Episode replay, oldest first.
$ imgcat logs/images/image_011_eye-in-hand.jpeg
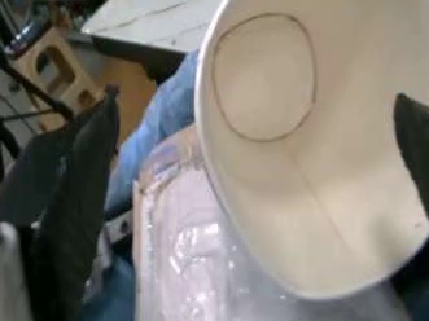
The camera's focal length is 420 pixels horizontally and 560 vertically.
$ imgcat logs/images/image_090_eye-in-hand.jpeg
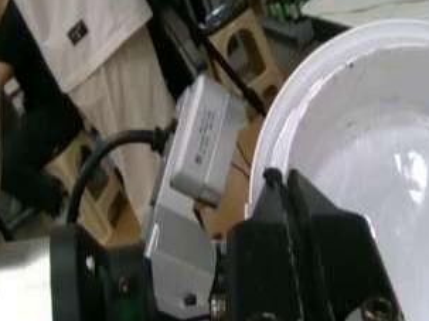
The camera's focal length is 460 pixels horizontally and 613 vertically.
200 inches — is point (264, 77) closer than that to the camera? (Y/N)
Y

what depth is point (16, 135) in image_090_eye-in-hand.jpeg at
90.0 inches

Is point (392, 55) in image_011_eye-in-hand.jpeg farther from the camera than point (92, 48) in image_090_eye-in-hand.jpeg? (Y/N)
N

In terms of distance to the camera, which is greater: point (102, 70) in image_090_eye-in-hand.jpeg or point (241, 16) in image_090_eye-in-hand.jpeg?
point (241, 16) in image_090_eye-in-hand.jpeg

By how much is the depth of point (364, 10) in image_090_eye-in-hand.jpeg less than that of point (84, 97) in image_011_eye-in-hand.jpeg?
73.1 inches

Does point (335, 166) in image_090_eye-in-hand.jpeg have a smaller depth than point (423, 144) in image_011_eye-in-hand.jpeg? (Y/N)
N

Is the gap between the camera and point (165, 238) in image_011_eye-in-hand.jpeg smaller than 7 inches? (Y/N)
N

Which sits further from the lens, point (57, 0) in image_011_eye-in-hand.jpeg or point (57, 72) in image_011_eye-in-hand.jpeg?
point (57, 0) in image_011_eye-in-hand.jpeg

